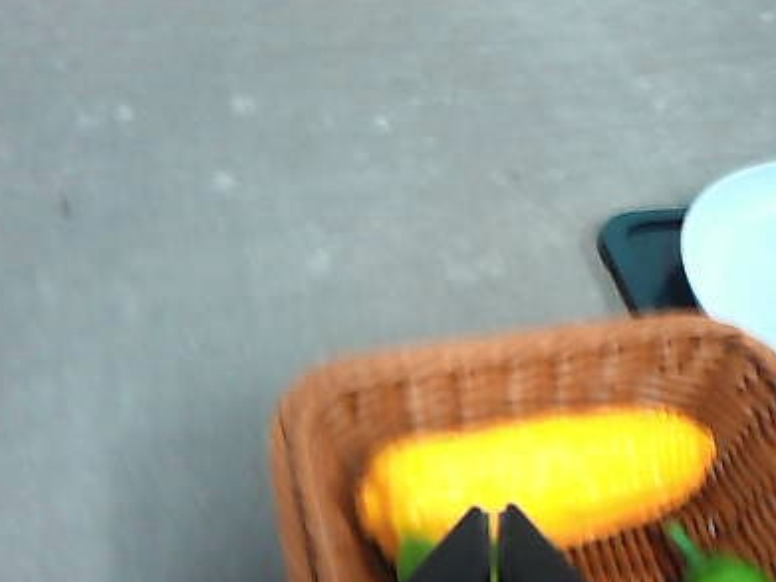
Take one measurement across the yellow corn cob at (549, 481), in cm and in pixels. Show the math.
Real span ≈ 13.3 cm
Opposite edges: (357, 503), (710, 464)
Span in the image = √((710 - 357)² + (503 - 464)²) = 355 px
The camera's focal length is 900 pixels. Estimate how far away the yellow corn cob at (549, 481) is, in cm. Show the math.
Distance = focal length × real span / span in the image = 900 × 13.3 / 355 = 33.7 cm
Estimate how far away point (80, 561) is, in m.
0.334
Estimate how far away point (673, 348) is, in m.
0.367
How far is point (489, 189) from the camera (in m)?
0.520
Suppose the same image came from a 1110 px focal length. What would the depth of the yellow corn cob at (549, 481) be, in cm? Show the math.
Distance = focal length × real span / span in the image = 1110 × 13.3 / 355 = 41.6 cm
